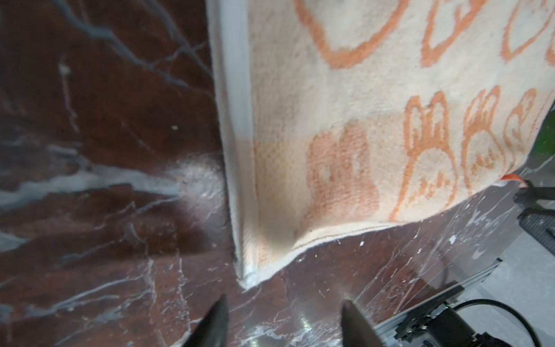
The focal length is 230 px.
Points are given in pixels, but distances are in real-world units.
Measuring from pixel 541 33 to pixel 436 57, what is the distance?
0.083 metres

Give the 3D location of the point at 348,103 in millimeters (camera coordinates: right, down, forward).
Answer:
(26, -24, 85)

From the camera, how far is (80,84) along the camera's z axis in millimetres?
60

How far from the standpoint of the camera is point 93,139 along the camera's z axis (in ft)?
0.220

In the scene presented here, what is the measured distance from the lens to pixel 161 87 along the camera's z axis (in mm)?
68

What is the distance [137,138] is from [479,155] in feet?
0.596

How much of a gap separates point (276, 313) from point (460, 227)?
24.7cm

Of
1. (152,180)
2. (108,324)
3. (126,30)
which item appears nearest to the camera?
(126,30)

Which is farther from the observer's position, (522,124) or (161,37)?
(522,124)

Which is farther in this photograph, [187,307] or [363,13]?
[187,307]

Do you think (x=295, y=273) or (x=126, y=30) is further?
(x=295, y=273)

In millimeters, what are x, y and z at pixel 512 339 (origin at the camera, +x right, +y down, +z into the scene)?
(605, 400, 570)

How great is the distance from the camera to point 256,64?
6.7 centimetres

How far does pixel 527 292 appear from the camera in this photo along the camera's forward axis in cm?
55.3

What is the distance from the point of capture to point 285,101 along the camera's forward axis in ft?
0.243

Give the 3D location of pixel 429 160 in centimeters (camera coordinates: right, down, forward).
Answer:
(7.7, -0.6, 11.6)

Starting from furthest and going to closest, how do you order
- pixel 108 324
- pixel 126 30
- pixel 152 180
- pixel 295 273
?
pixel 295 273, pixel 108 324, pixel 152 180, pixel 126 30

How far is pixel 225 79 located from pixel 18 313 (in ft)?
0.345

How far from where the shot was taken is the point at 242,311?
148 millimetres

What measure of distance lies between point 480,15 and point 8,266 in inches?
7.55

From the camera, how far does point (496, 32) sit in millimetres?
106

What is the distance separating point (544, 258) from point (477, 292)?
0.602 feet

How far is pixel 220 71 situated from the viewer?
0.071 metres
